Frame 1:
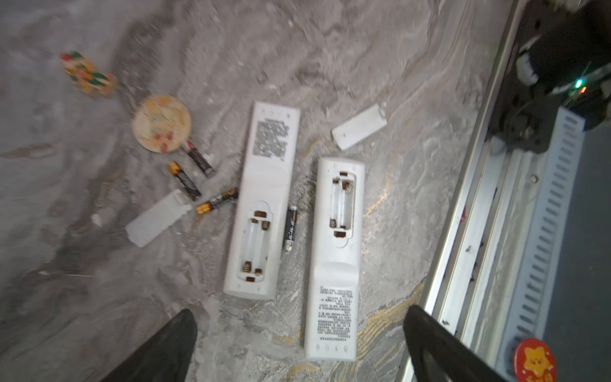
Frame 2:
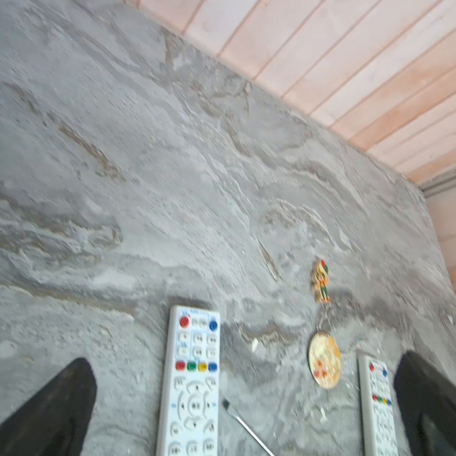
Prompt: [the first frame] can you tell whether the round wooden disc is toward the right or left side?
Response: left

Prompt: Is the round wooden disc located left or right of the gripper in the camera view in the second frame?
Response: right

